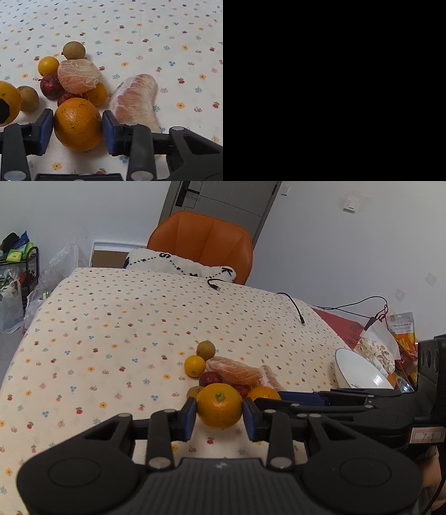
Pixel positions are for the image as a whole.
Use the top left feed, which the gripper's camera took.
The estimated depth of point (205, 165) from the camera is 6.5 centimetres.
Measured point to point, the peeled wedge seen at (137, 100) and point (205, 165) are 12.6 centimetres apart.
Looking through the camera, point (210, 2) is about 33.3 centimetres away.
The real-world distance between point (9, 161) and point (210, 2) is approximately 38.6 centimetres.
